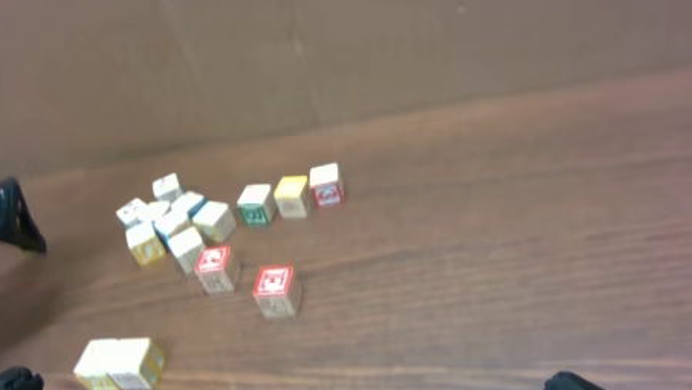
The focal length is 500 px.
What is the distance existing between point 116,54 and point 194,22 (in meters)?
0.124

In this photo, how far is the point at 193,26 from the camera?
59.2 cm

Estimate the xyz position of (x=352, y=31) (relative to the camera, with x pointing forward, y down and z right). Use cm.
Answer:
(57.9, -18.8, 0.6)

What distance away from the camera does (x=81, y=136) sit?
71.8 cm

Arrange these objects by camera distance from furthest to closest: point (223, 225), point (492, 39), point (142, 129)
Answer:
point (142, 129), point (492, 39), point (223, 225)

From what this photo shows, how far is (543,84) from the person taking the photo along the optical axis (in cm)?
59.9

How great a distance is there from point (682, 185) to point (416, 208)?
0.218 metres

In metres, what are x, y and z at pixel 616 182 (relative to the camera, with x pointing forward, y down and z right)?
(0.453, -0.010, 0.235)

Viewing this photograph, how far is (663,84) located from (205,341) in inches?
21.11

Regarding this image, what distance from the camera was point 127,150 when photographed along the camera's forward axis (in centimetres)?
72.4

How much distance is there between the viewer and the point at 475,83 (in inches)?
23.82

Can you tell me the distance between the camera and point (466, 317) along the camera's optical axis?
0.375 m

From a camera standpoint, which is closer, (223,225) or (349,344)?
(349,344)

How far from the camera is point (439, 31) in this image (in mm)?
570

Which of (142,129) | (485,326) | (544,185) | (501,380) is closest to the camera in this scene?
(501,380)

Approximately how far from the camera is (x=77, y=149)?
2.408ft

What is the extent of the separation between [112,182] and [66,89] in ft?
0.471

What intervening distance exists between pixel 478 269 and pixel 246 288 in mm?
205

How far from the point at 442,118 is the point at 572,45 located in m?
0.156

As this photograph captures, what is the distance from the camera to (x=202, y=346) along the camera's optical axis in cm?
40.8

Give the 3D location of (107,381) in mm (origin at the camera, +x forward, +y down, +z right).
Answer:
(379, 151, -193)

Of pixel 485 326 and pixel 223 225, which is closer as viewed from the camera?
pixel 485 326

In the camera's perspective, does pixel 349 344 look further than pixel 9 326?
No
